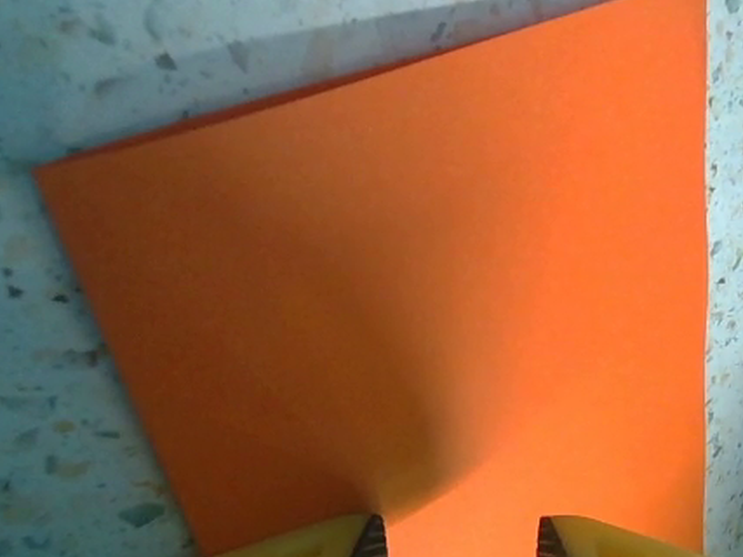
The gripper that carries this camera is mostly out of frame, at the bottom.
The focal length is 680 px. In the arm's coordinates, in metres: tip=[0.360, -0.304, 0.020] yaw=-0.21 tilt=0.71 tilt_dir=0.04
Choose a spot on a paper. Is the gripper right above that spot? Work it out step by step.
Paper: pixel (415, 281)
Going straight down, the gripper lands at: (423, 519)
Offset right in the image ≈ -0.002 m
Offset up in the image ≈ 0.036 m
Image right, in the arm's axes = (cos(yaw), sin(yaw)) = (cos(-0.21), sin(-0.21)) = (0.978, -0.208)
Image up, in the arm's axes = (-sin(yaw), cos(yaw)) = (0.208, 0.978)
Move = offset right * image right + offset up * image up = -0.002 * (0.978, -0.208) + 0.036 * (0.208, 0.978) = (0.006, 0.036) m
New position = tip + move = (0.360, -0.304) + (0.006, 0.036) = (0.366, -0.268) m
Distance to move = sqrt(0.006^2 + 0.036^2) = 0.036 m
Lined up (within 0.02 m)? 0.036 >= 0.02, so no
